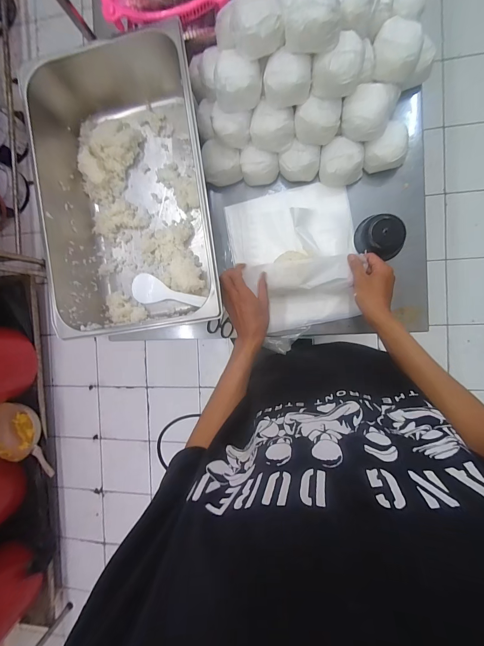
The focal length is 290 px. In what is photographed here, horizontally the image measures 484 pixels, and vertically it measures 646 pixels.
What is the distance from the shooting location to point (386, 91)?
1.648 ft

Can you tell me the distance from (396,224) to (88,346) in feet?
5.268

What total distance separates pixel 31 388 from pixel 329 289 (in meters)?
1.700

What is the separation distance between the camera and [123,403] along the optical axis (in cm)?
165.1

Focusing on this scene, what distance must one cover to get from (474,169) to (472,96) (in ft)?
1.126

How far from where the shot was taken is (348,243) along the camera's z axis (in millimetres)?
586

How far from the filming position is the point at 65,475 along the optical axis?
170.5 centimetres

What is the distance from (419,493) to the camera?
0.688 ft

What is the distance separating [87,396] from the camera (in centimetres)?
164.3

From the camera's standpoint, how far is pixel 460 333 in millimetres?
1314

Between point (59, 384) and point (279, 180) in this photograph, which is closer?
point (279, 180)

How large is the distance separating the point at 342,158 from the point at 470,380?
1258 millimetres

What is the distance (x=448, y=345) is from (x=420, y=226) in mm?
1003

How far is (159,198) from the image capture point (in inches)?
25.80

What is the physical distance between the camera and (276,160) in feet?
1.912

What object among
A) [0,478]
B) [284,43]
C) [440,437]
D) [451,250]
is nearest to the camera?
[440,437]

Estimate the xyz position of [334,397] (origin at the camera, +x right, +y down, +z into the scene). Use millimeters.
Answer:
(115, 93, 359)

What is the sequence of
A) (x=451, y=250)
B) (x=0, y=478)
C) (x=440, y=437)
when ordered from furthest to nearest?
(x=0, y=478) → (x=451, y=250) → (x=440, y=437)

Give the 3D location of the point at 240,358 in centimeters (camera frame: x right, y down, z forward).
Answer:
(-0.2, 6.2, 50.7)

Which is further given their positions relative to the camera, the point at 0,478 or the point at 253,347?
the point at 0,478

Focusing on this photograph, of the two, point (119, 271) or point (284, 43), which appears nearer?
point (284, 43)

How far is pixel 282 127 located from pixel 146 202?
331 mm

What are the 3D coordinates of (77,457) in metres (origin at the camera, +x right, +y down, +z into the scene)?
(-0.959, 0.786, 1.687)
